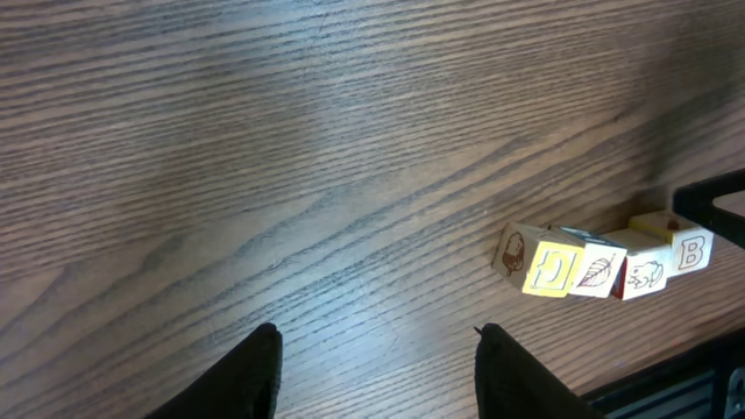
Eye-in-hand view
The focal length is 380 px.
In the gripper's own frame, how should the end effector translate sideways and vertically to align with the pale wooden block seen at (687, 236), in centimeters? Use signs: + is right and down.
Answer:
(+18.0, +3.6)
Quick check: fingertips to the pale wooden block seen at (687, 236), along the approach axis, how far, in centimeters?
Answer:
11.6
